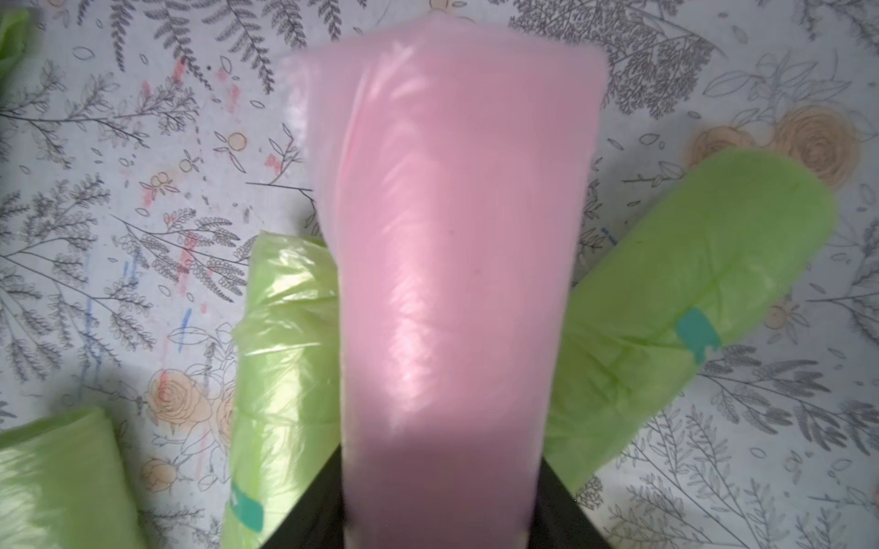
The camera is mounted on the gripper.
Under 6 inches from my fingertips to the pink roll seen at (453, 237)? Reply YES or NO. YES
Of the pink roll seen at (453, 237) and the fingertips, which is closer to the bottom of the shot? the fingertips
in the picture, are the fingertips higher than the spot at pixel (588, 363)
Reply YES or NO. NO
